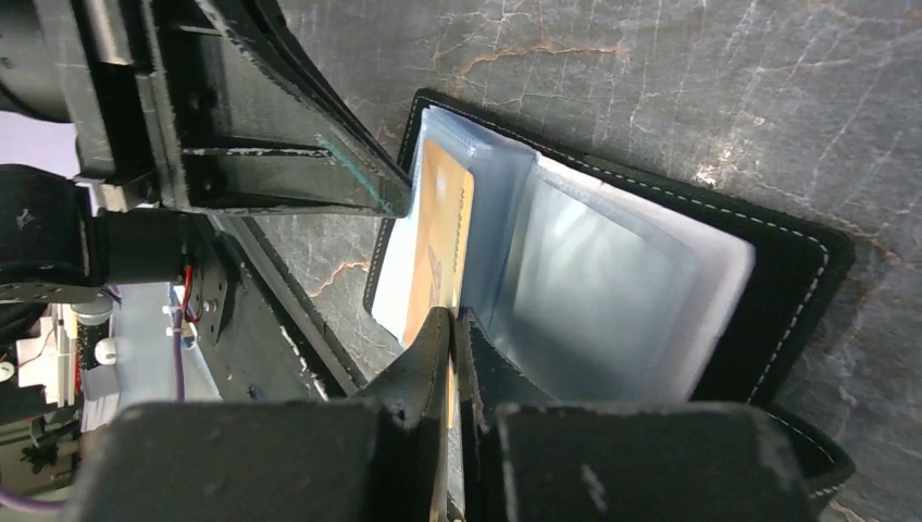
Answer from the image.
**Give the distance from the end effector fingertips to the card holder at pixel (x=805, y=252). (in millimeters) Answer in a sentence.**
Distance from the claw tips to the card holder at pixel (x=805, y=252) is estimated at 92 mm.

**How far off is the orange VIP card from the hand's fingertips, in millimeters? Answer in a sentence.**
The orange VIP card is located 44 mm from the end effector's fingertips.

